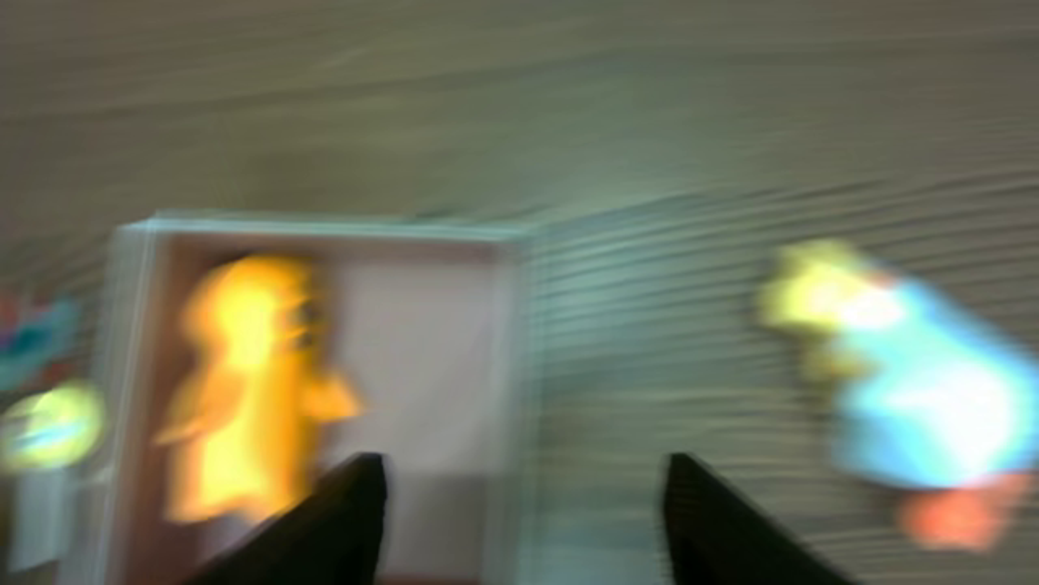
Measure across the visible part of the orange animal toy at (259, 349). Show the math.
Real size ≈ 14.0 cm
Opposite edges: (259, 255), (259, 520)
Apparent size = 520 - 255 = 265 px
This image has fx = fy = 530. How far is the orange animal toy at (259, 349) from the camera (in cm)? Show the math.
Distance from the camera = focal length × real size / apparent size = 530 × 14.0 / 265 = 28.0 cm
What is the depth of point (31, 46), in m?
0.376
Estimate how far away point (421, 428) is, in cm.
32.0
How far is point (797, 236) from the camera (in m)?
0.321
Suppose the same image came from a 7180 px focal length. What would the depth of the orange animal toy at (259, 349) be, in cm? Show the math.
Distance from the camera = focal length × real size / apparent size = 7180 × 14.0 / 265 = 379.3 cm
